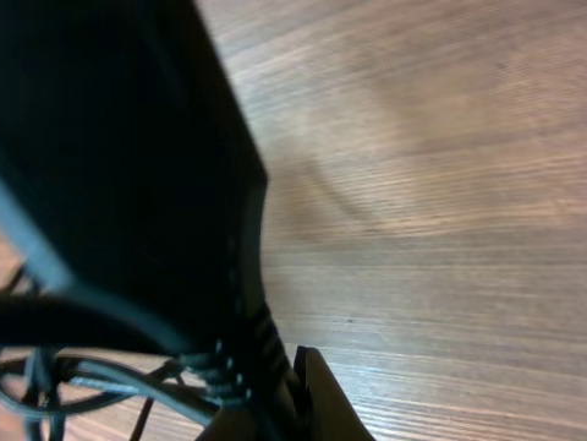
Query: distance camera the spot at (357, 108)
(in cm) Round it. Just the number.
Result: 27
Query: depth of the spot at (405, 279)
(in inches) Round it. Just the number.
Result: 11
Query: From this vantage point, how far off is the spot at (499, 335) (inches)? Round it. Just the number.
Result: 10
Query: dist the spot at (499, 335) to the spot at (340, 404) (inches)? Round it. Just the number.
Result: 9
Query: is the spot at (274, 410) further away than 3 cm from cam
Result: yes
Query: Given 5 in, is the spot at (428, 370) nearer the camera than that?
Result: no
